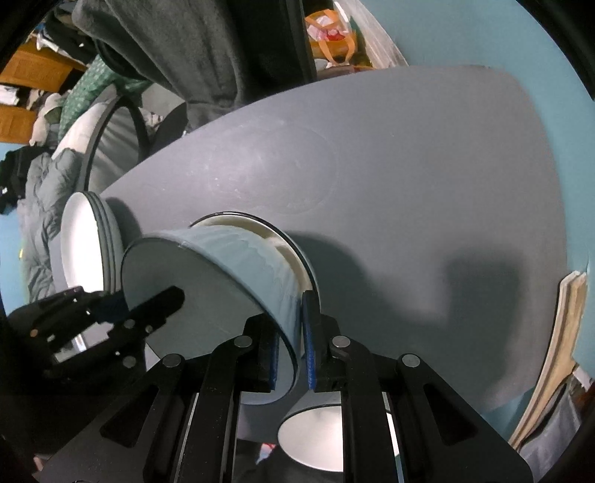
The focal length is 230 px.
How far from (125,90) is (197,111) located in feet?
3.881

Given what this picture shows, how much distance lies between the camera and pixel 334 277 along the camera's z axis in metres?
0.168

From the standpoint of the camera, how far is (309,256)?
17.2 cm

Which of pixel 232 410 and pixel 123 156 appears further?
pixel 123 156

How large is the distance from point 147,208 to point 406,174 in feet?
0.826

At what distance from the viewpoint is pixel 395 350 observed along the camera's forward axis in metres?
0.159

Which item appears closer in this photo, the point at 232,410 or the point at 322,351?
the point at 232,410

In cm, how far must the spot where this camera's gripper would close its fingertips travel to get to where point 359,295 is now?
6.3

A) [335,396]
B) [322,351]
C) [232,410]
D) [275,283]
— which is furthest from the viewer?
[335,396]

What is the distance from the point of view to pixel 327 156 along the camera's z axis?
16.2 cm

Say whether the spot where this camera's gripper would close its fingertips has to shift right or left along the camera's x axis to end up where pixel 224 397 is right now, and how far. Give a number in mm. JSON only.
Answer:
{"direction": "left", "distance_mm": 19}

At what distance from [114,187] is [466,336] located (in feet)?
1.385

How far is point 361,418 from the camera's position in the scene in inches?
1.71

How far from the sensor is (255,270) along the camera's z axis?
0.094 m

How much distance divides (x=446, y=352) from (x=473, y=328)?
0.105 ft

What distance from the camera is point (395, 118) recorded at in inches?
5.70

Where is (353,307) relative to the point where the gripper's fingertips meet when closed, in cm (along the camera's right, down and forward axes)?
(4.8, 1.5, 3.8)

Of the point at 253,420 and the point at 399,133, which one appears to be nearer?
the point at 399,133

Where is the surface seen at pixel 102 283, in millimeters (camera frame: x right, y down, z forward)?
(-200, 46, 183)

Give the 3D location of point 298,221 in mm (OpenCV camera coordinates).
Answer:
(7, -15, 172)

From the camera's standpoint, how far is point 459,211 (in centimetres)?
13.8

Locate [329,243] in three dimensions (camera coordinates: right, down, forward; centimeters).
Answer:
(3.0, 0.2, 16.7)

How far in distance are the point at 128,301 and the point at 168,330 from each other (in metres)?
0.034

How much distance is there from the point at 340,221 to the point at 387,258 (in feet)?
0.146

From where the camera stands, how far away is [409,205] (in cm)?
14.9

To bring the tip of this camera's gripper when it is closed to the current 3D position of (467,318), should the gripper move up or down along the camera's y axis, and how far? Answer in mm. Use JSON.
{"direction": "down", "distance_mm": 28}

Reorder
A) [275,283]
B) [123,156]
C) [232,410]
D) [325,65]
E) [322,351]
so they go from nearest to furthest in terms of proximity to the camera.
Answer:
[232,410], [322,351], [275,283], [325,65], [123,156]
